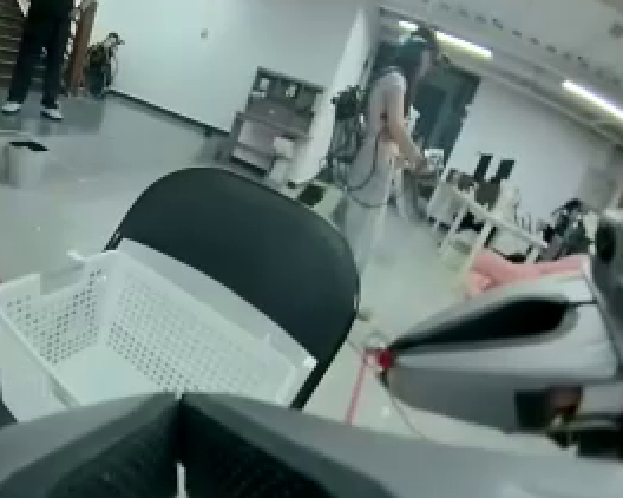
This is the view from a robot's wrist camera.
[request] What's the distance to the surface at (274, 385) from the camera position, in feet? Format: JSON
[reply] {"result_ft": 1.6}
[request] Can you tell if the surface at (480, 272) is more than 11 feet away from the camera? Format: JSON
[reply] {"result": false}
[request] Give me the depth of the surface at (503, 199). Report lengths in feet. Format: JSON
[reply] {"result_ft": 10.7}
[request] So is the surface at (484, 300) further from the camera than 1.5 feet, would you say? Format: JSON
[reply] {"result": false}
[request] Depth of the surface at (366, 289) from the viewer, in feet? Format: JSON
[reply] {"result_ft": 8.4}
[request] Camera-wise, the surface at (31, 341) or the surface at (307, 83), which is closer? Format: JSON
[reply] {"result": "surface at (31, 341)"}
